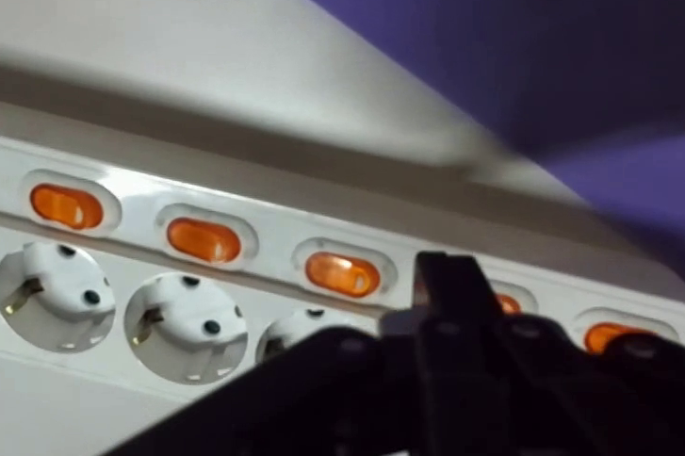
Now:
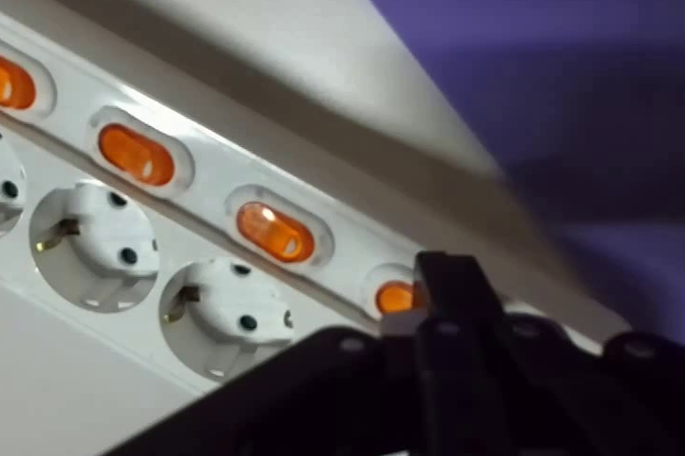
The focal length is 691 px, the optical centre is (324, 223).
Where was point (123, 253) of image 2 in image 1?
[206, 326]
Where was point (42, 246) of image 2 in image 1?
[138, 339]
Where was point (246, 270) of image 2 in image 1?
[320, 312]
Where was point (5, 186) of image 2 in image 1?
[86, 295]
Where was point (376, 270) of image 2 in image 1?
hidden
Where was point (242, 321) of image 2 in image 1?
hidden
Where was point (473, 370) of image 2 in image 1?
on the gripper
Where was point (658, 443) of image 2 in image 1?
on the gripper
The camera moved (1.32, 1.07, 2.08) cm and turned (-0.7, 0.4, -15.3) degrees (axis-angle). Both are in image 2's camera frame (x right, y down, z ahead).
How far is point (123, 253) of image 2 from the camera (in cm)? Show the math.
Match in image 1: (206, 326)
Lens distortion: small
Corrected for the turn = (206, 326) rotated by (0.7, -0.4, 15.3) degrees = (179, 282)
Parallax in x = 179 - 123 = 56 px
Pixels from centre = 179 - 324 = -145 px
Depth = (focal length * move right - pixels from centre * move ahead) / parallax = (691 * 1.32 - (-145) * 2.08) / 56 = (912.12 - (-301.6)) / 56 = 1213.72 / 56 = 21.7 cm
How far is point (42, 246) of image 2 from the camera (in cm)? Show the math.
Match in image 1: (138, 339)
Lens distortion: small
Corrected for the turn = (138, 339) rotated by (0.7, -0.4, 15.3) degrees = (110, 277)
Parallax in x = 110 - 42 = 68 px
Pixels from centre = 110 - 324 = -214 px
Depth = (focal length * move right - pixels from centre * move ahead) / parallax = (691 * 1.32 - (-214) * 2.08) / 68 = (912.12 - (-445.12)) / 68 = 1357.24 / 68 = 20.0 cm
